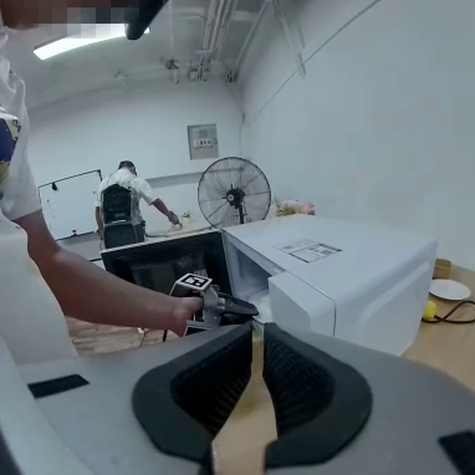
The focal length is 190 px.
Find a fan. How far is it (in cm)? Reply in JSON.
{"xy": [234, 188], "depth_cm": 182.6}
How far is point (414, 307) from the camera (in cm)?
24.2
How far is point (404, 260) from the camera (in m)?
0.202
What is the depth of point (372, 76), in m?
0.757
